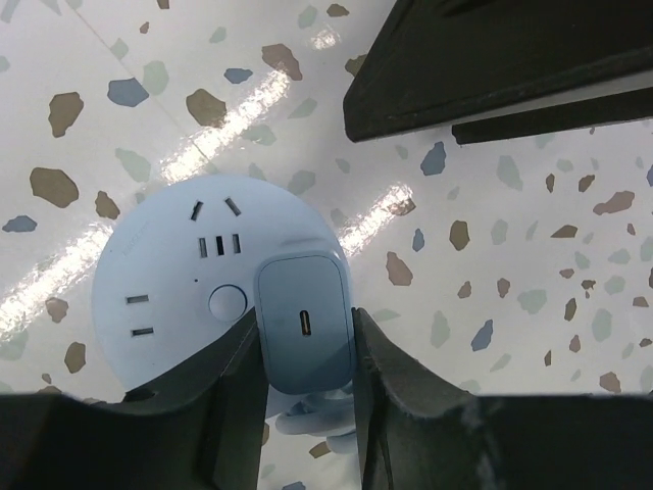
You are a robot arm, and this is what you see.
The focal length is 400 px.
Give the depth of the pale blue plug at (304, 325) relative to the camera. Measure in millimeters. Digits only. 118
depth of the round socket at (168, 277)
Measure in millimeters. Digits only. 150
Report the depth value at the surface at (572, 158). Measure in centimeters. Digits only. 22.6
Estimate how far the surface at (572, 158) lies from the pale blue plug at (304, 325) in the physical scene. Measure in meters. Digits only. 0.197
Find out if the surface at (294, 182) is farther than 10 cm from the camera yes
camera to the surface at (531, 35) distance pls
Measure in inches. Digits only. 2.9
